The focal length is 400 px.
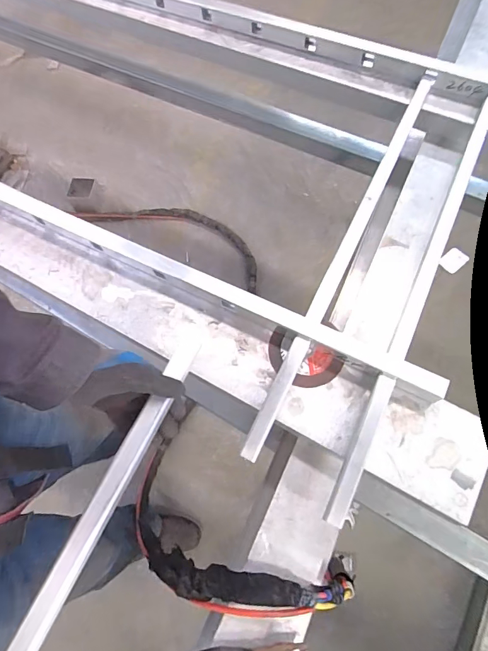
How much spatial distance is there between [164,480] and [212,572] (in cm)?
71.5

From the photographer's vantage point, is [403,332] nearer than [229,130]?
Yes

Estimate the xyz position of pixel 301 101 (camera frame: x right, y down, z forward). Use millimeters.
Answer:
(144, -558, 985)

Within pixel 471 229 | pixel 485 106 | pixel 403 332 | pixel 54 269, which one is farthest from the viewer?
pixel 471 229

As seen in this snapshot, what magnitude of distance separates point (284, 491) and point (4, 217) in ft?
2.393

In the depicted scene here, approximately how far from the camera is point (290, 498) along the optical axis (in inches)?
23.96

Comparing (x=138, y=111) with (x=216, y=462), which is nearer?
(x=216, y=462)

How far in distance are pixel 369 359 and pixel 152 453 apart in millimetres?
833

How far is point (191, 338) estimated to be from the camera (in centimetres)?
66.3

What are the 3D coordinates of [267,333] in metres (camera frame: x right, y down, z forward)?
(0.038, 0.013, 0.661)

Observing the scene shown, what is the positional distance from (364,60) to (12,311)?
877 millimetres

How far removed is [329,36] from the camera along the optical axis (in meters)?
0.871

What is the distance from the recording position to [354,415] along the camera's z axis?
0.603 metres

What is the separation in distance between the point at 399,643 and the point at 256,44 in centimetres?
160.1

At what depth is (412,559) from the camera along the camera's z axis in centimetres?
116.8

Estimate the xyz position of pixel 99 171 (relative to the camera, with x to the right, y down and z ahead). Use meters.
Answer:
(-0.605, -0.642, 1.656)

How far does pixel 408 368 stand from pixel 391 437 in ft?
0.343

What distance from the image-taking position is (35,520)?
27.18 inches

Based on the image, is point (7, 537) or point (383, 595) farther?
point (383, 595)

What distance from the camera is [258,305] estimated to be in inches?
25.19

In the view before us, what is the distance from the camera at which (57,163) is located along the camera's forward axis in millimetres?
1675

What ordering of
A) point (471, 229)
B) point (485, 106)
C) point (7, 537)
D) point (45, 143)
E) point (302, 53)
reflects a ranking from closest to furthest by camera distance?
1. point (7, 537)
2. point (485, 106)
3. point (302, 53)
4. point (471, 229)
5. point (45, 143)

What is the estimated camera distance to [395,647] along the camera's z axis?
1.100 metres
